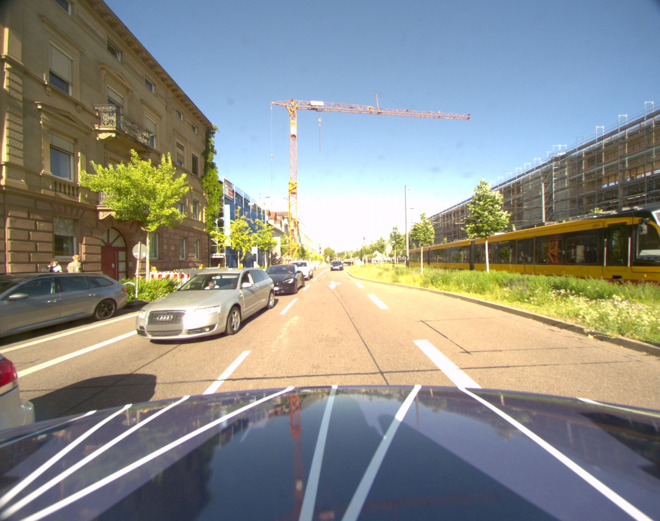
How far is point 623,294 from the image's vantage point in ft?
27.7

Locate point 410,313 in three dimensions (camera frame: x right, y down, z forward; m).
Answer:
(2.44, 1.58, 7.37)

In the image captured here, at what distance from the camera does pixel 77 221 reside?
1192cm

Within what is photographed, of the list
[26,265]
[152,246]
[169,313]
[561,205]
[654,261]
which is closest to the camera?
[169,313]

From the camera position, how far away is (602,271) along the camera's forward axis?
1011 centimetres

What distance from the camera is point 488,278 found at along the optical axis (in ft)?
36.9

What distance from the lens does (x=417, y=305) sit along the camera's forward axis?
27.9ft

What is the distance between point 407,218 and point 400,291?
17.1 meters

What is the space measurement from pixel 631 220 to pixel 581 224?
1.68 meters

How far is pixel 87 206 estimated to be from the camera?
12.3m

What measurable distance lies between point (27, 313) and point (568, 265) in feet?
63.0

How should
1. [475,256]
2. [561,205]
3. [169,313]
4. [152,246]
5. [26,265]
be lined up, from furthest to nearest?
1. [561,205]
2. [475,256]
3. [152,246]
4. [26,265]
5. [169,313]

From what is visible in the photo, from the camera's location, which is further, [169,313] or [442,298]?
[442,298]

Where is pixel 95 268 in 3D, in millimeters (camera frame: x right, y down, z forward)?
(-11832, 433, 12686)

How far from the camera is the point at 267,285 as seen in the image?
8.22 m

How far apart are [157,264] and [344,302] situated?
14394 mm

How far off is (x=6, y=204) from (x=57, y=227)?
193cm

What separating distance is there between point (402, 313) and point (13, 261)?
1430cm

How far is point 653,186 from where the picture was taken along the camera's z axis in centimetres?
3211

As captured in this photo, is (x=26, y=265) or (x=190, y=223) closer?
(x=26, y=265)

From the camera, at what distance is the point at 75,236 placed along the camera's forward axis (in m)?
12.0

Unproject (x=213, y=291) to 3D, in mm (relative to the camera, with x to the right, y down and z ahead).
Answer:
(-3259, 877, 6937)

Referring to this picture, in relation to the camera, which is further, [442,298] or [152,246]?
[152,246]
